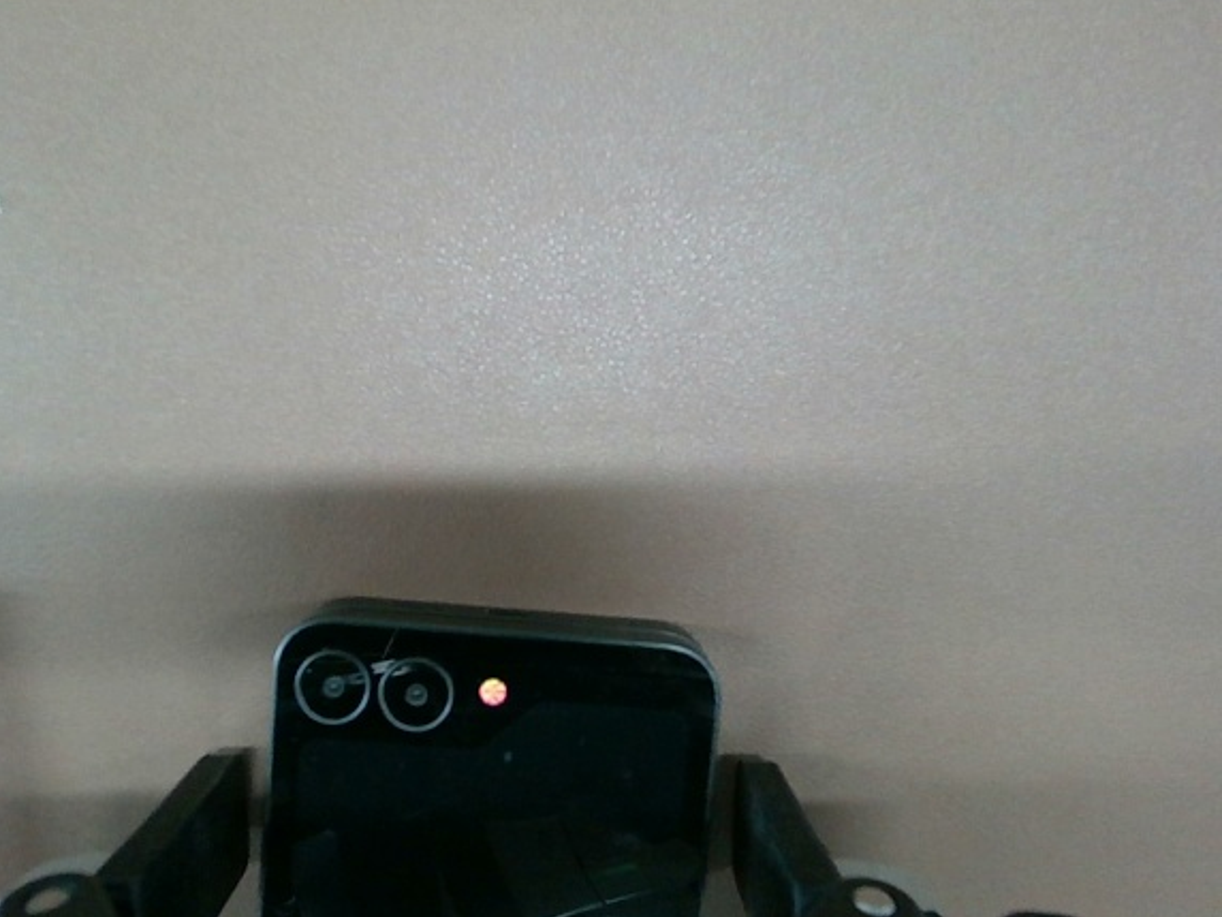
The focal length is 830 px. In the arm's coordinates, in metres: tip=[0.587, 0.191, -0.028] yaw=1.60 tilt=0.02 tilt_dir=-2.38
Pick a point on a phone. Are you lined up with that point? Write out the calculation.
Phone: pixel (488, 796)
Spot straight below the gripper: (493, 777)
Error right in the image: about 0.001 m
Error up in the image: about 0.012 m (measured parallel to the ground, though from here the point appears below the landing spot)
Image right, in the arm's axes = (cos(yaw), sin(yaw)) = (cos(1.60), sin(1.60)) = (-0.029, 1.000)
Image up, in the arm's axes = (-sin(yaw), cos(yaw)) = (-1.000, -0.029)
Move = error right * image right + error up * image up = 0.001 * (-0.029, 1.000) + 0.012 * (-1.000, -0.029) = (-0.012, 0.001) m
New position = tip + move = (0.587, 0.191) + (-0.012, 0.001) = (0.575, 0.192) m
Length of the move = sqrt((-0.012)^2 + 0.001^2) = 0.012 m
Lined up (within 0.02 m)? 0.012 < 0.02, so yes
